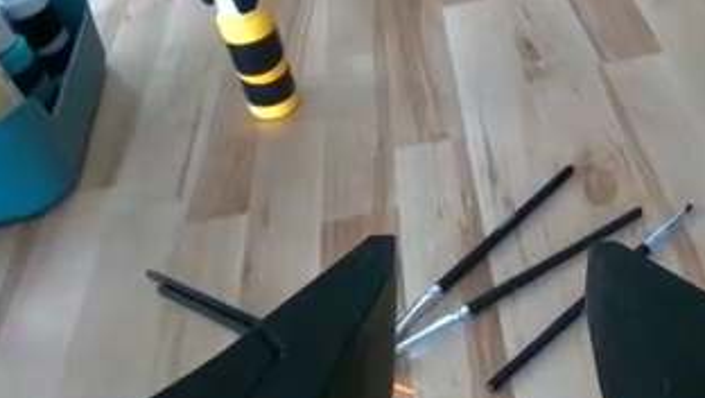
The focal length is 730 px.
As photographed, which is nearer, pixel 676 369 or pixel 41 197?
pixel 676 369

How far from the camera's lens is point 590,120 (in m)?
0.414

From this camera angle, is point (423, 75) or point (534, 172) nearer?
point (534, 172)

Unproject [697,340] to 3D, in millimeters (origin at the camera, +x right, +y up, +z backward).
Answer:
(35, -14, -71)

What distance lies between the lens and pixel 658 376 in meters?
0.078

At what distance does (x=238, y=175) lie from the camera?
459 mm

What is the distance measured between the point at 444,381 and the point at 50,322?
219 millimetres

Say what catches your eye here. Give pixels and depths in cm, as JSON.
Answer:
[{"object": "yellow paint bottle", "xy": [258, 66], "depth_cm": 46.1}]

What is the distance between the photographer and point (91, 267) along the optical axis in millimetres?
434

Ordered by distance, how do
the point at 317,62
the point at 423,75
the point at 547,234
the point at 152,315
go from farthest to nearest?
1. the point at 317,62
2. the point at 423,75
3. the point at 152,315
4. the point at 547,234

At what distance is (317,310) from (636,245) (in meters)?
0.304

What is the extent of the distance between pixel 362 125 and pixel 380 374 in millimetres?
379

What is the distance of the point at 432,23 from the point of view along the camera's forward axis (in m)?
0.519

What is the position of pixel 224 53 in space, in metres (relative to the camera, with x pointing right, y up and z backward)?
(-0.095, 0.110, -0.558)

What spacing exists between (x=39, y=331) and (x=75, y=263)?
0.045 m

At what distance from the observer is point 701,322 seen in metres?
0.075

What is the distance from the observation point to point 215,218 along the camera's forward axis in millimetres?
437

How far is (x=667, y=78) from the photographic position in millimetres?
422
